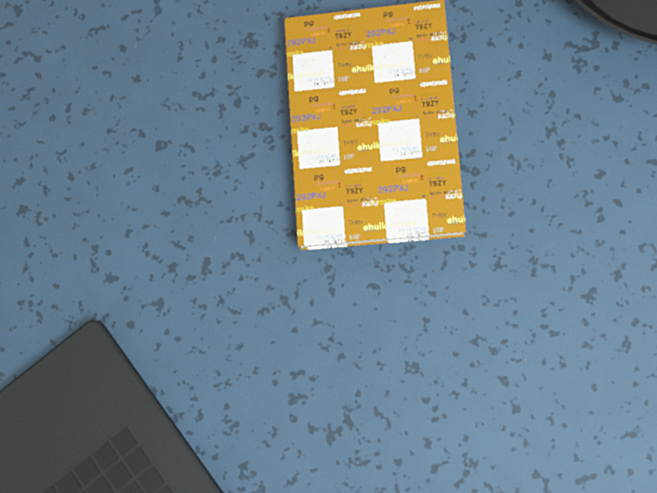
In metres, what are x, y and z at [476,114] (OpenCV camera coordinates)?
(0.121, -0.108, 0.712)

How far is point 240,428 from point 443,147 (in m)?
0.276

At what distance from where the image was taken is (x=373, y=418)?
0.680 m

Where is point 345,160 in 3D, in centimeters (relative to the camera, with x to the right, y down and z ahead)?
(1.4, -6.9, 69.5)

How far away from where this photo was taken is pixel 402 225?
0.682 metres

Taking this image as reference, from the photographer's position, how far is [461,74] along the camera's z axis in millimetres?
718

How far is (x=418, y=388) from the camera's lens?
68.1cm

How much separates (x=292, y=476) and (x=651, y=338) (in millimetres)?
296

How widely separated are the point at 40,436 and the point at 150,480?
100mm

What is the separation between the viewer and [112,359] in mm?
699

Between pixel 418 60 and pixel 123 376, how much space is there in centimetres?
34.9

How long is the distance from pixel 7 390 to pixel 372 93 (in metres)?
0.386

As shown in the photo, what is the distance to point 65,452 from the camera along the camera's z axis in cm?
69.0

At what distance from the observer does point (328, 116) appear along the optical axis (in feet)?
2.307

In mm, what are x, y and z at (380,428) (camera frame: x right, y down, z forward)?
(41, 142, 679)

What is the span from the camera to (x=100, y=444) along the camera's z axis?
0.688 m

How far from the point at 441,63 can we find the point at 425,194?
0.108 meters

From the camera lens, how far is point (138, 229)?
2.385 ft
